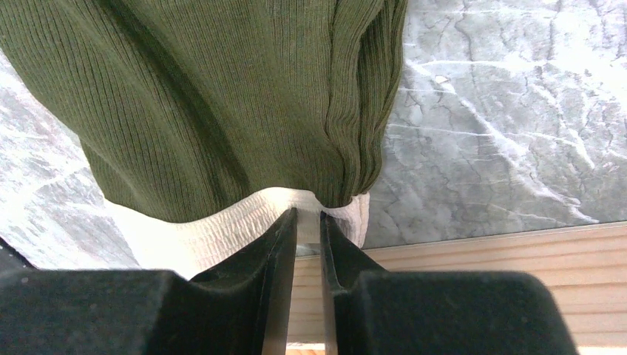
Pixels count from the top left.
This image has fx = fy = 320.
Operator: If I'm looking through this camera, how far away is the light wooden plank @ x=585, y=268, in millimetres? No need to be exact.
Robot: 114mm from the camera.
